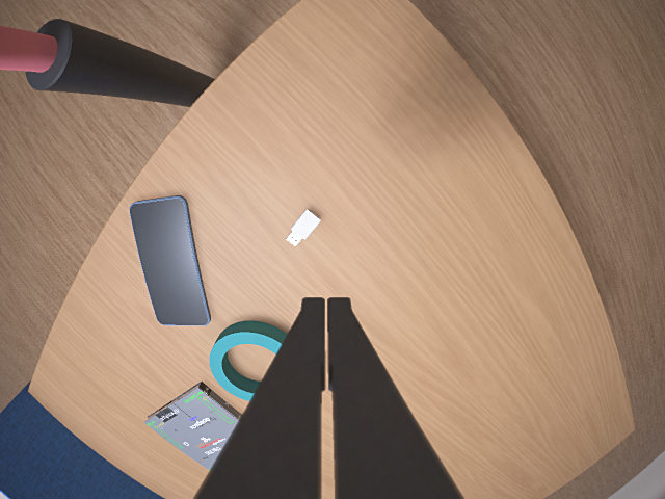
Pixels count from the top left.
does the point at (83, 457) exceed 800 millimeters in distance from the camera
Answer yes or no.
No
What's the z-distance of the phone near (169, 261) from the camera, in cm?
33.0 centimeters.
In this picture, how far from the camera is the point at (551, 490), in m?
Approximately 0.541 meters.
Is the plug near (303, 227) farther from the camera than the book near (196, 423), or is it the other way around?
The book is the farther one.
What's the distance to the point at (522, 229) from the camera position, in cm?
Depth: 32.7 centimeters.
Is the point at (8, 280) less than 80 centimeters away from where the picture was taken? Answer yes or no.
No
